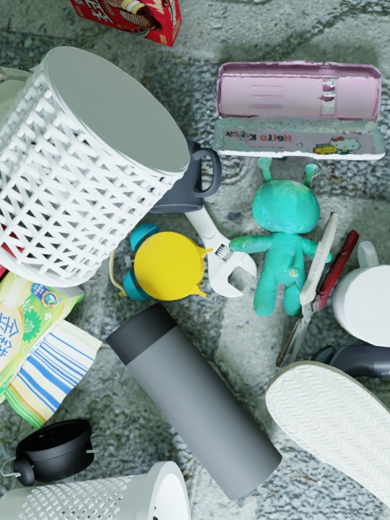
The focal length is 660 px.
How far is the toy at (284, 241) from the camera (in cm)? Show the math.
Edge pixels: (271, 158), (254, 307)
Actual size parallel to the image plane ≈ 18.0 cm
Size in pixels = √((271 − 254)² + (307 − 158)²) = 150 px
Depth = focal length × actual size / size in pixels = 660 × 18.0 / 150 = 79.2 cm
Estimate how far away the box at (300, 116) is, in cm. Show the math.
Edge pixels: (216, 107), (380, 112)
Actual size parallel to the image plane ≈ 20.0 cm
Size in pixels = √((380 − 216)² + (112 − 107)²) = 164 px
Depth = focal length × actual size / size in pixels = 660 × 20.0 / 164 = 80.5 cm
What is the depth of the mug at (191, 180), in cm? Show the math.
Edge pixels: (196, 142), (157, 213)
Actual size parallel to the image plane ≈ 9.7 cm
Size in pixels = √((196 − 157)² + (213 − 142)²) = 81 px
Depth = focal length × actual size / size in pixels = 660 × 9.7 / 81 = 79.0 cm
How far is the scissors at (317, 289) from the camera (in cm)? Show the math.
Edge pixels: (337, 216), (277, 366)
Actual size parallel to the image plane ≈ 19.4 cm
Size in pixels = √((337 − 277)² + (366 − 216)²) = 162 px
Depth = focal length × actual size / size in pixels = 660 × 19.4 / 162 = 79.0 cm
